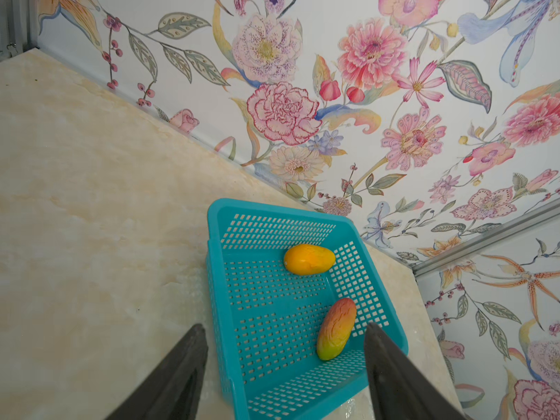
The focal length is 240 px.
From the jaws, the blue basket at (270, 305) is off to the left as seen in the photo.
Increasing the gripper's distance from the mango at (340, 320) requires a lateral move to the left.
